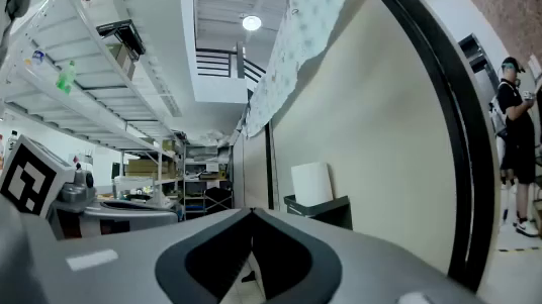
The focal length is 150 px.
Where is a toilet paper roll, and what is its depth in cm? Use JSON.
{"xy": [311, 183], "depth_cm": 34.4}
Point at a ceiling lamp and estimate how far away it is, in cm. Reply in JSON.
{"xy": [251, 23], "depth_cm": 356.1}
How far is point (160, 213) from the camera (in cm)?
14.7
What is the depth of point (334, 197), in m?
0.35
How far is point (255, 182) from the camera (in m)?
1.26
